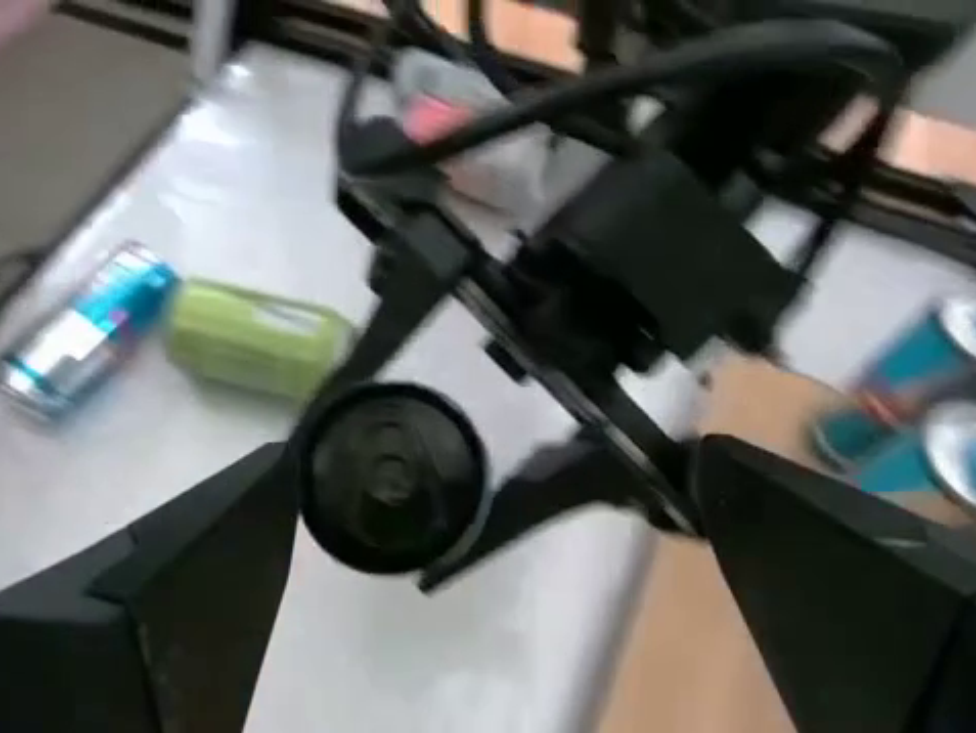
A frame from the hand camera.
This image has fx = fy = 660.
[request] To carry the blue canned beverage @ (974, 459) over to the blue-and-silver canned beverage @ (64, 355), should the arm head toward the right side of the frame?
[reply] No.
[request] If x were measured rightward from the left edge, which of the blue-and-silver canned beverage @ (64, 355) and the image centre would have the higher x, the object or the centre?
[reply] The centre.
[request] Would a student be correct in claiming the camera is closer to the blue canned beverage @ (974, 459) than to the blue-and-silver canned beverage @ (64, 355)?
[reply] Yes.
